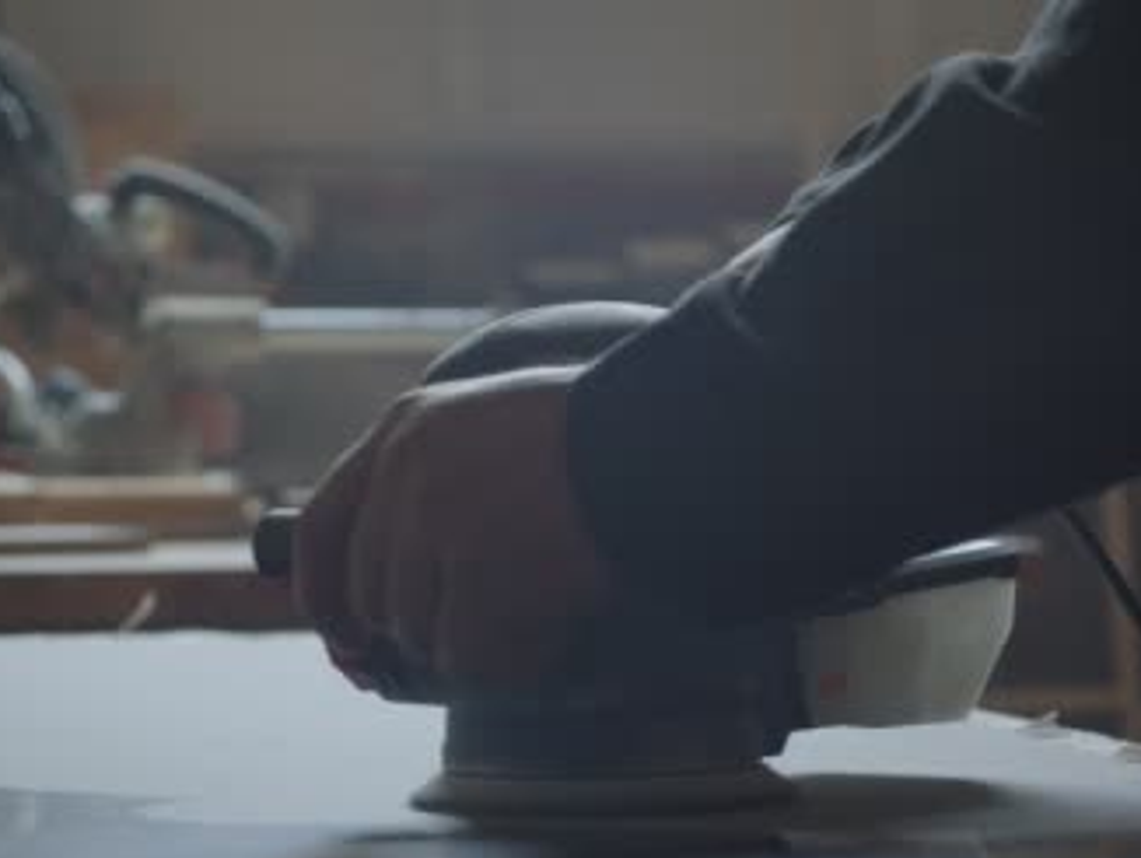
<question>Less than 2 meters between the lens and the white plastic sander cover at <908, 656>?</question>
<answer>Yes.</answer>
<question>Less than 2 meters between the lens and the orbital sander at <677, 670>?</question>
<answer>Yes.</answer>
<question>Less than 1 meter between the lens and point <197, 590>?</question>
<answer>No.</answer>
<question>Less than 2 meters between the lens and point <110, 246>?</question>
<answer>No.</answer>
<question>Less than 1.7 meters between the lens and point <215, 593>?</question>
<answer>No.</answer>
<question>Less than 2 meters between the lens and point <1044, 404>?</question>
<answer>Yes.</answer>
